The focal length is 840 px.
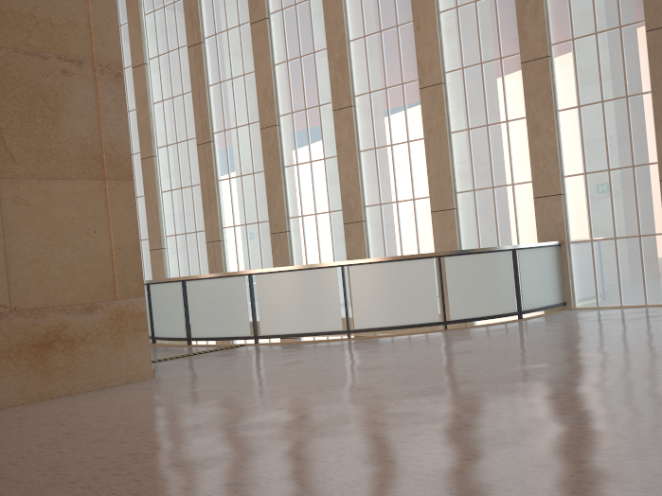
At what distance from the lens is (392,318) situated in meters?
18.7

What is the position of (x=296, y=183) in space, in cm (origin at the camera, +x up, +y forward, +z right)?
(210, 2732, -109)

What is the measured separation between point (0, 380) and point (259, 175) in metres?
16.3

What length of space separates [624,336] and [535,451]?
807 cm

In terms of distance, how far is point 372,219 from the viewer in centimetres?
2527

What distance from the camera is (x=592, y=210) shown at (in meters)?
20.5

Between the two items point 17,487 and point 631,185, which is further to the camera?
point 631,185

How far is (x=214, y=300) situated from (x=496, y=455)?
14.4 metres

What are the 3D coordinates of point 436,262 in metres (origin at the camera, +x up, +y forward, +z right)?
(-0.42, 23.61, 2.98)

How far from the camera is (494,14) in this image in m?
22.2

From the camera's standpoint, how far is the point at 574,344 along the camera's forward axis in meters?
13.8

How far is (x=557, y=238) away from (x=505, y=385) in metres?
11.5

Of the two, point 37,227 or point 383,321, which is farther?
point 383,321

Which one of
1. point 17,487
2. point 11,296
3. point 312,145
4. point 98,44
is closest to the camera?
point 17,487

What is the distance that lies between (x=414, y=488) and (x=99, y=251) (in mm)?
9670

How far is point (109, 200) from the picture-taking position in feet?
48.1

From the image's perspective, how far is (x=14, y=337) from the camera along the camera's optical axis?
43.3 ft

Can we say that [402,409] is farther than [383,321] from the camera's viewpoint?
No

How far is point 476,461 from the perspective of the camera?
6685 millimetres

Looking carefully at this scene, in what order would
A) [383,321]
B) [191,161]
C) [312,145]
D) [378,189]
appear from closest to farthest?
[383,321] → [378,189] → [312,145] → [191,161]

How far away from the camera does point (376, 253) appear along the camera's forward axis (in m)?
25.2

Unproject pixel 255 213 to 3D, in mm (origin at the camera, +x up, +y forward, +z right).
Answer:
(1169, 28706, -2564)

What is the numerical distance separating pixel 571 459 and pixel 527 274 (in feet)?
44.5
